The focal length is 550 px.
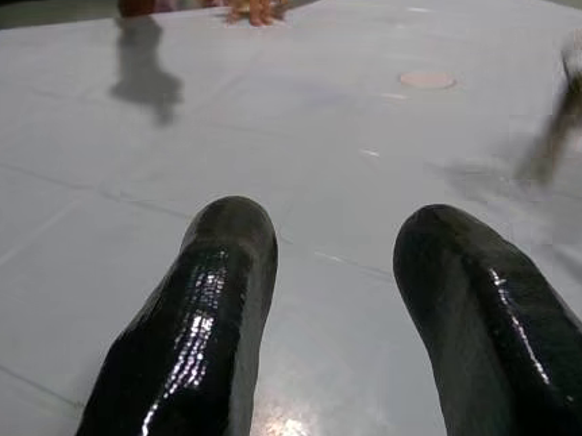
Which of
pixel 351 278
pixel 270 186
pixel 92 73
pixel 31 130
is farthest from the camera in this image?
pixel 92 73

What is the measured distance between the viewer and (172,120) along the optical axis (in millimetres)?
400

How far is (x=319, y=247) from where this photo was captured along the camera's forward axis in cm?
26.0

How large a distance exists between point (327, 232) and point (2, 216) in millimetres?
171

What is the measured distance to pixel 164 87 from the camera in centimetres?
46.7

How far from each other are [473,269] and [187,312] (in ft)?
0.125

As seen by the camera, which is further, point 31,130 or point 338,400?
point 31,130

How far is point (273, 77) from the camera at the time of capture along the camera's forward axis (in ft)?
1.580

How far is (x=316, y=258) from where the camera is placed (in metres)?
0.252

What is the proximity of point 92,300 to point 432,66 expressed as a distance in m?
0.382

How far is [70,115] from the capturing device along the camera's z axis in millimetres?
415

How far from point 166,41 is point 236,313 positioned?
0.584 meters

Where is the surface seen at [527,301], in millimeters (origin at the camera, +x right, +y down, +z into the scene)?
(29, 10, 68)

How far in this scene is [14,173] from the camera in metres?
0.332

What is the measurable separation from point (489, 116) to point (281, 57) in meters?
0.227

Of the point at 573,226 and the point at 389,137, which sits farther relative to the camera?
the point at 389,137

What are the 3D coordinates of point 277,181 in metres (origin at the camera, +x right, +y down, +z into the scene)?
(-0.007, -0.021, 0.317)

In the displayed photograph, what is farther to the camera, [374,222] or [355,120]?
[355,120]

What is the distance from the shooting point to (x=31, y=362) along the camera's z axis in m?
0.203

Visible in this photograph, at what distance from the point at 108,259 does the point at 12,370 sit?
0.068 metres

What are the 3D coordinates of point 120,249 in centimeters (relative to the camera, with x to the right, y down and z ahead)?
(-8.0, 1.5, 26.4)

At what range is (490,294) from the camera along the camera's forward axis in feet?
0.228

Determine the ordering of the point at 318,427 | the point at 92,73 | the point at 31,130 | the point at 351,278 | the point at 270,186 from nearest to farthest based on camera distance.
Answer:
the point at 318,427, the point at 351,278, the point at 270,186, the point at 31,130, the point at 92,73
